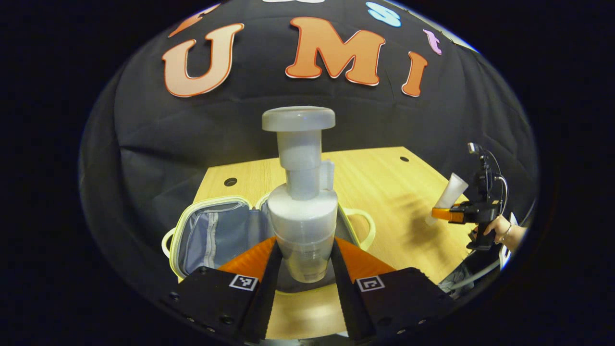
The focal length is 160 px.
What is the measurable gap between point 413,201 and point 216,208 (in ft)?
2.18

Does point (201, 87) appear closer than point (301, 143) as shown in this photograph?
No

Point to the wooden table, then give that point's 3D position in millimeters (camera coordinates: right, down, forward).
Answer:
[394,192], at (325, 70, 506)

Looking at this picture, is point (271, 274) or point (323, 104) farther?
point (323, 104)

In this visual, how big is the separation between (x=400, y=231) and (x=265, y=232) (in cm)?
38.1

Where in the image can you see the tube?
[449,194]

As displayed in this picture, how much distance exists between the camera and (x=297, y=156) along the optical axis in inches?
3.03

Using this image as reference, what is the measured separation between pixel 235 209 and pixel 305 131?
404 mm

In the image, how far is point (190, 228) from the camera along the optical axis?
0.32 metres

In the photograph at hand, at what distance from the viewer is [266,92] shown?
1.490ft

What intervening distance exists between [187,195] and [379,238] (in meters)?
0.79

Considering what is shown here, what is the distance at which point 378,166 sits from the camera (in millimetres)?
635

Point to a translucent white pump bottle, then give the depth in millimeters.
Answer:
(302, 211), 85 millimeters

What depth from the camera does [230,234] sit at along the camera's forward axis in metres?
0.33

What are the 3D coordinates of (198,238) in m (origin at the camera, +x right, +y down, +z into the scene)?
(-0.292, 0.191, 0.306)

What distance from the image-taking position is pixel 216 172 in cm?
63.6

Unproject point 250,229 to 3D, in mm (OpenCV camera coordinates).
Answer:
(-136, 148, 333)

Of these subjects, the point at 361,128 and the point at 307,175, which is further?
the point at 361,128

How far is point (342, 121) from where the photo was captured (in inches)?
23.91

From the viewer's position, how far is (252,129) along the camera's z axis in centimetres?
55.4

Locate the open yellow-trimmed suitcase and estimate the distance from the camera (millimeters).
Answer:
(211, 235), 324 millimeters
